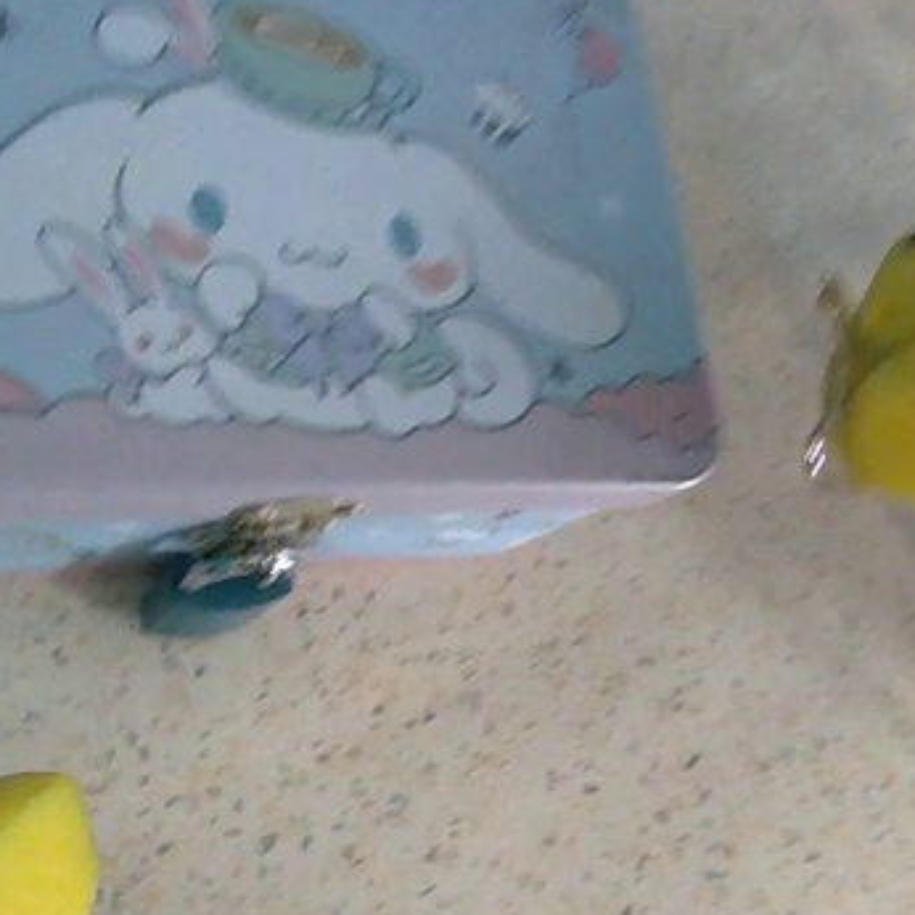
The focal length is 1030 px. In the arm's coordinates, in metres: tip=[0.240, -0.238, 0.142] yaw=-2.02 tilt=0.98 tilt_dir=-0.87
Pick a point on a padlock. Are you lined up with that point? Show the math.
Padlock: at (215, 588)
Where the gripper would land if lowered straight down: (154, 847)
Error right in the image ≈ -0.003 m
Error up in the image ≈ 0.045 m
Image right, in the arm's axes = (cos(yaw), sin(yaw)) = (cos(-2.02), sin(-2.02)) = (-0.434, -0.901)
Image up, in the arm's axes = (-sin(yaw), cos(yaw)) = (0.901, -0.434)
Move = error right × image right + error up × image up = -0.003 × (-0.434, -0.901) + 0.045 × (0.901, -0.434) = (0.042, -0.017) m
Target = tip + move = (0.240, -0.238) + (0.042, -0.017) = (0.282, -0.255) m
Length of the move = √(0.042² + (-0.017)²) = 0.045 m
Lined up (within 0.02 m)? 0.045 ≥ 0.02, so no
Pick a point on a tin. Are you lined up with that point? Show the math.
Tin: at (186, 218)
Where the gripper would land if lowered straight down: (154, 847)
Error right in the image ≈ -0.026 m (as if seen from straight overhead; perspective puts the point's pixel right of the landing spot)
Error up in the image ≈ 0.091 m
Image right, in the arm's axes = (cos(yaw), sin(yaw)) = (cos(-2.02), sin(-2.02)) = (-0.434, -0.901)
Image up, in the arm's axes = (-sin(yaw), cos(yaw)) = (0.901, -0.434)
Move = error right × image right + error up × image up = -0.026 × (-0.434, -0.901) + 0.091 × (0.901, -0.434) = (0.093, -0.016) m
Target = tip + move = (0.240, -0.238) + (0.093, -0.016) = (0.333, -0.254) m
Length of the move = √(0.093² + (-0.016)²) = 0.094 m
Lined up (within 0.02 m)? 0.094 ≥ 0.02, so no
